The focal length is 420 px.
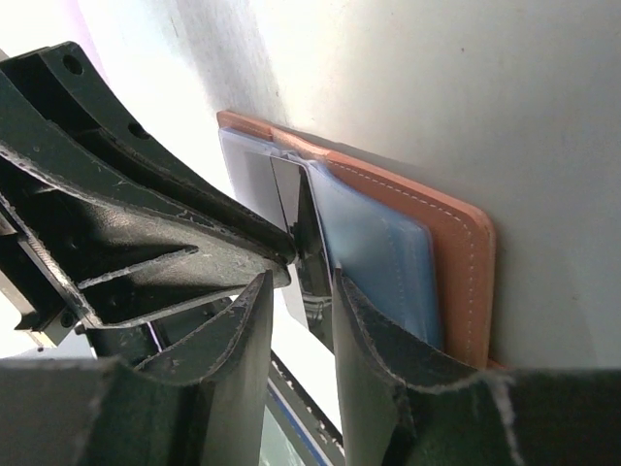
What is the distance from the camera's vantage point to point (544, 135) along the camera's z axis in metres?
0.07

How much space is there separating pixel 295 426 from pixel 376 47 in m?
0.33

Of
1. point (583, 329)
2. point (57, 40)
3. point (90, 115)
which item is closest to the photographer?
point (583, 329)

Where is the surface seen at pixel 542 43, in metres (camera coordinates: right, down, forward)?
(0.035, -0.029, 0.063)

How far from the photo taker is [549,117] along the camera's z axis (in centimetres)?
6.6

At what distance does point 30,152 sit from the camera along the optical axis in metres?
0.13

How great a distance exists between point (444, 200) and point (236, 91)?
4.91 inches

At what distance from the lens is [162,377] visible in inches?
2.56

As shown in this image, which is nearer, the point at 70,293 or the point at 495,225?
the point at 495,225

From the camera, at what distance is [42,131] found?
137 mm

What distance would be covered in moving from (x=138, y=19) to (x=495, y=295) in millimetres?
318

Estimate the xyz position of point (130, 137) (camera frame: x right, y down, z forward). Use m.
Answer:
(-0.070, -0.037, 0.161)

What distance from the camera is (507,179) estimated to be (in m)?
0.08

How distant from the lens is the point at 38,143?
0.439 feet

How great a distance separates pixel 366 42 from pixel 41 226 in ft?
0.41

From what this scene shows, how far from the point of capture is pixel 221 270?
0.16 metres

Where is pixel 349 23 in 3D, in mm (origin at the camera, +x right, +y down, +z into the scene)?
(9, -50, 100)

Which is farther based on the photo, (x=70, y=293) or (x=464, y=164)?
(x=70, y=293)

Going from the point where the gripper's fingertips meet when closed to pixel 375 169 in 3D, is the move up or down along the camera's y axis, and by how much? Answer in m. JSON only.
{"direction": "up", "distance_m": 0.034}

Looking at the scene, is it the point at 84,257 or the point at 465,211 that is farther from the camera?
the point at 84,257

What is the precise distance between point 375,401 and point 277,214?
0.12 meters

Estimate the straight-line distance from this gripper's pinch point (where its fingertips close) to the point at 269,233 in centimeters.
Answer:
2.5

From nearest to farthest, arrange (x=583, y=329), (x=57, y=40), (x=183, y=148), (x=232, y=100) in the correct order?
(x=583, y=329)
(x=232, y=100)
(x=183, y=148)
(x=57, y=40)

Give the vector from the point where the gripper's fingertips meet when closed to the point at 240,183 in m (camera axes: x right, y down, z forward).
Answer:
(-0.033, -0.042, 0.063)

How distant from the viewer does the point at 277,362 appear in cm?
33.6

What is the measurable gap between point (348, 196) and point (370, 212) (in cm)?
1.0

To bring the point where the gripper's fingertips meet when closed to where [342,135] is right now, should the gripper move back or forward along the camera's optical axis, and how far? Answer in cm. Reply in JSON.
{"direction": "back", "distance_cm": 2.7}
